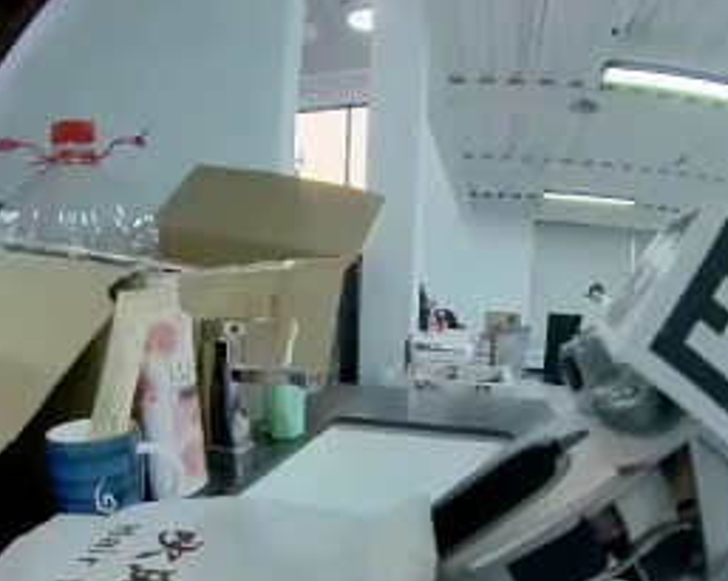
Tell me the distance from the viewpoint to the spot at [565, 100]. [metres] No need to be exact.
3.06
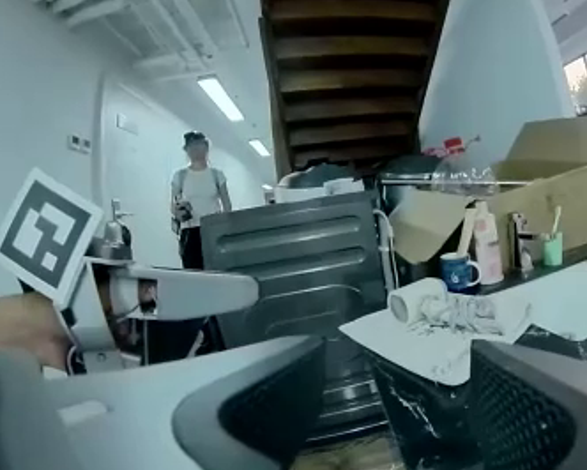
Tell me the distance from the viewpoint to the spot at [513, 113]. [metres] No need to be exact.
1.00
